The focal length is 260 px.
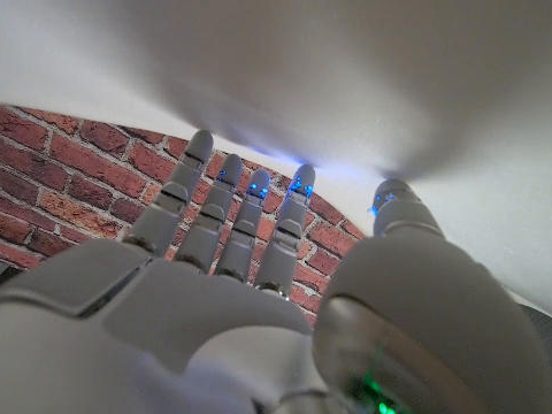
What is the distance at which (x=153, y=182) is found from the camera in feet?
1.763

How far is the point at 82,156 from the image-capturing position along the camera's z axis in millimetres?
494

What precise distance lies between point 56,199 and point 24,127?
152 millimetres

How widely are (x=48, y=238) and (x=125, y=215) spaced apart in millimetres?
218

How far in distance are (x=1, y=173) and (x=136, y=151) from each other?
0.300 m

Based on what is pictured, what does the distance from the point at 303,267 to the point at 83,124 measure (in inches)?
23.12

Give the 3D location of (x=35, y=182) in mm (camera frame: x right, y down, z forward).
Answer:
(-526, -50, 509)

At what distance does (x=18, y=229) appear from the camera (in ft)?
1.829

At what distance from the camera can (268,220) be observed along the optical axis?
0.614 meters

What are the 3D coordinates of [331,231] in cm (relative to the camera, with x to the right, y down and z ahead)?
(13.5, 5.8, 65.0)

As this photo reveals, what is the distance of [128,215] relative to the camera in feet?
1.878

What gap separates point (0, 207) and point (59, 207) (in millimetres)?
134

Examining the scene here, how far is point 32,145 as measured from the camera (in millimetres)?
470

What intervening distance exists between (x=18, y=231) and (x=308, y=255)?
2.374ft

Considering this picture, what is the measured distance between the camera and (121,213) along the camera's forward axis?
0.567m

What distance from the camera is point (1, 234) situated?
1.819 ft

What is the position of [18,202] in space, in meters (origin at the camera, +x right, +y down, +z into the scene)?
(-0.588, -0.009, 0.527)

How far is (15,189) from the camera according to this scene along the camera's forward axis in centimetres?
51.0
